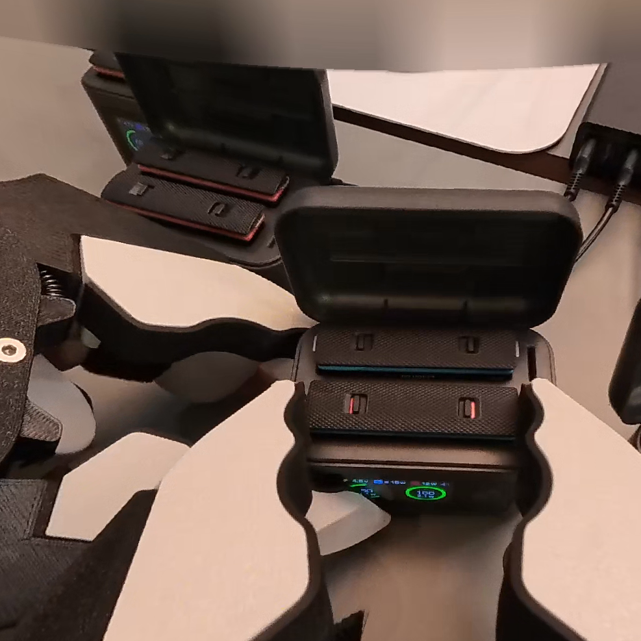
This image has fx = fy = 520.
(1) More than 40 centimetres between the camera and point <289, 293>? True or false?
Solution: false
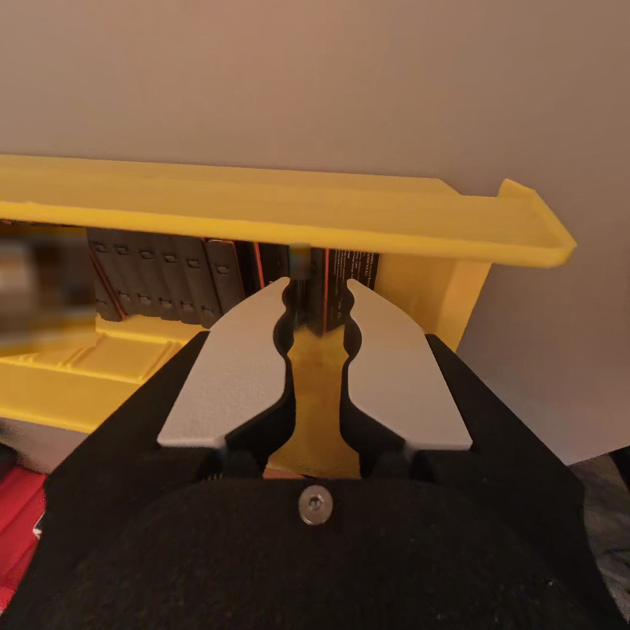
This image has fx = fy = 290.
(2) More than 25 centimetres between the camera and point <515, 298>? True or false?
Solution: false
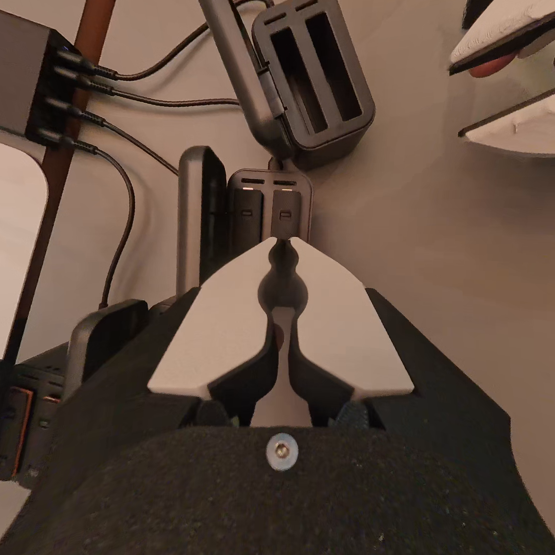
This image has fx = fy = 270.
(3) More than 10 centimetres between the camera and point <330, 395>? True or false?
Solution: false
